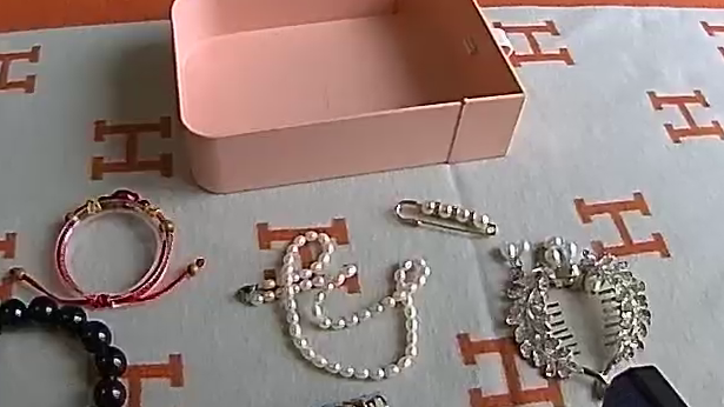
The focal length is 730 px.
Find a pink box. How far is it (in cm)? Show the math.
Location: (336, 69)
Edges: (178, 90), (499, 47)
Span in pixels = sqrt((499 - 178)^2 + (90 - 47)^2) = 324 px
Real span ≈ 18.9 cm
Distance from the camera = focal length * real span / span in pixels = 730 * 18.9 / 324 = 42.6 cm
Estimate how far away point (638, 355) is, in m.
0.319
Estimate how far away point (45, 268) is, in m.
0.354
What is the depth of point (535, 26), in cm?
46.7
